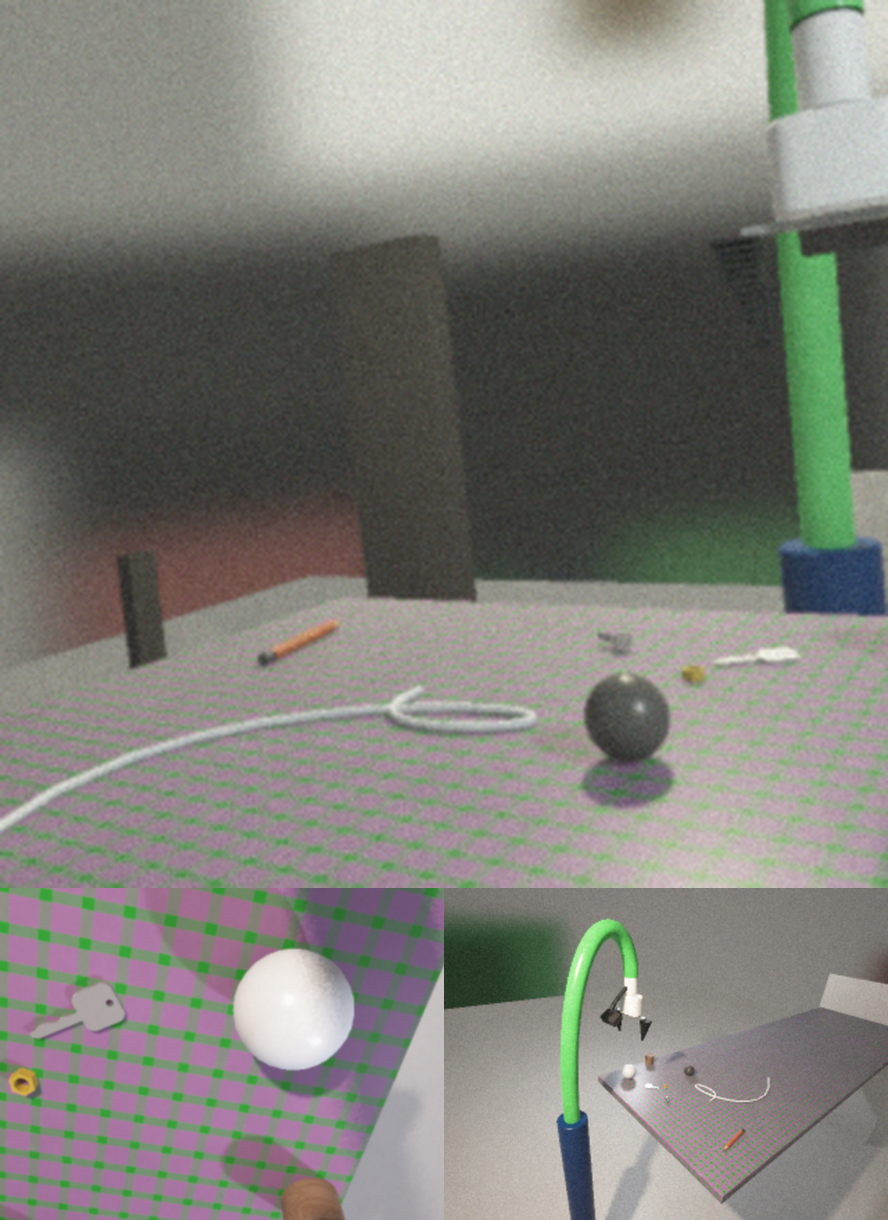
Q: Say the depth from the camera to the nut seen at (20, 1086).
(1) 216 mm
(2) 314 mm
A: 2
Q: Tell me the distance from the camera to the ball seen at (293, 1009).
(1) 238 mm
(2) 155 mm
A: 1
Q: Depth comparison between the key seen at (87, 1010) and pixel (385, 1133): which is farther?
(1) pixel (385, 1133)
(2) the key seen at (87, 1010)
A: 1
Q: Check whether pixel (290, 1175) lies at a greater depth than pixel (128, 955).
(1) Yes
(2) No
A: 1
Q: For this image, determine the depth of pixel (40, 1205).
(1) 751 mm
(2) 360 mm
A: 2
